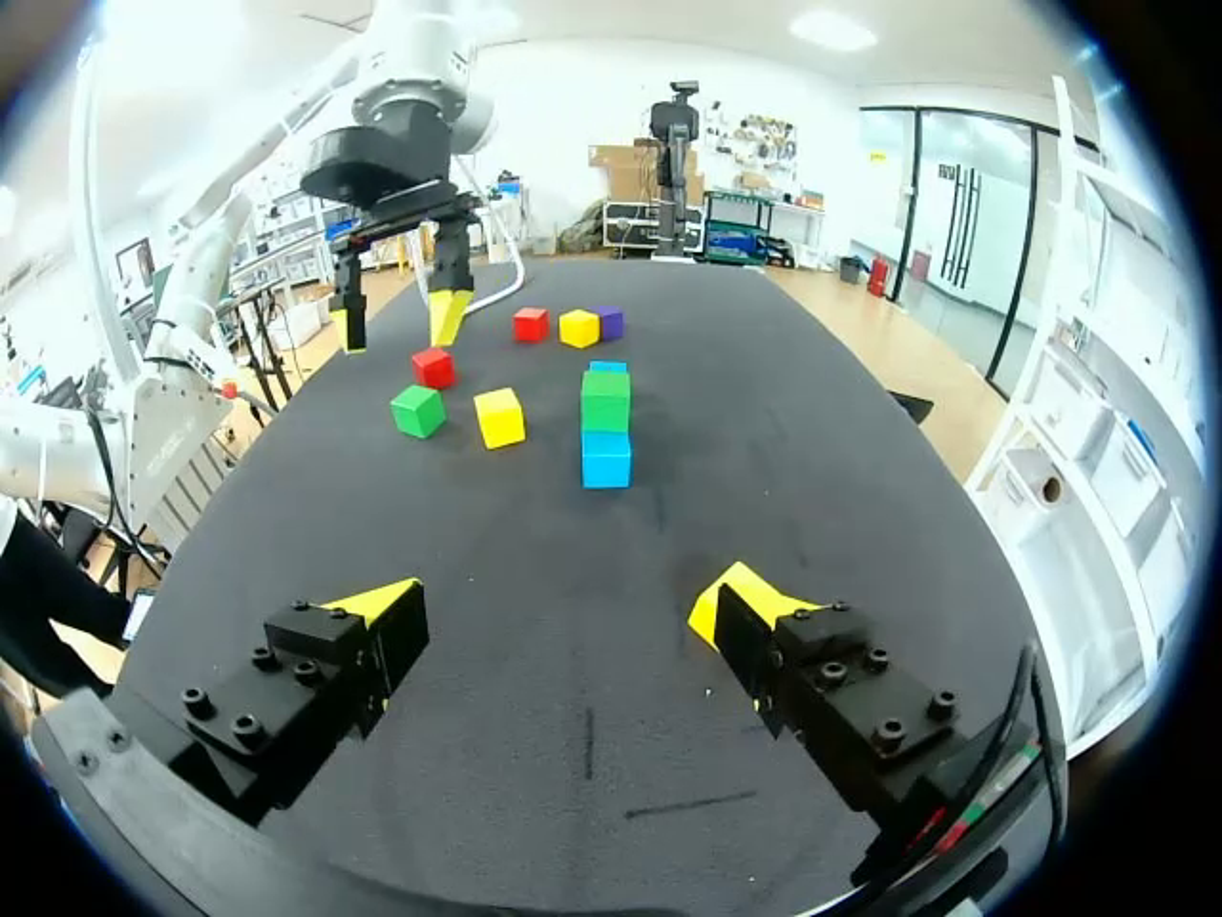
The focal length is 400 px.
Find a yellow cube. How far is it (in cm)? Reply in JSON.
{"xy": [497, 415], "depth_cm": 28.2}
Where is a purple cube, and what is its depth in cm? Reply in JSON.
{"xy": [611, 321], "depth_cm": 42.9}
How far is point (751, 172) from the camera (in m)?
3.598
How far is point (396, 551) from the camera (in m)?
0.222
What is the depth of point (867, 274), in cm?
374.6
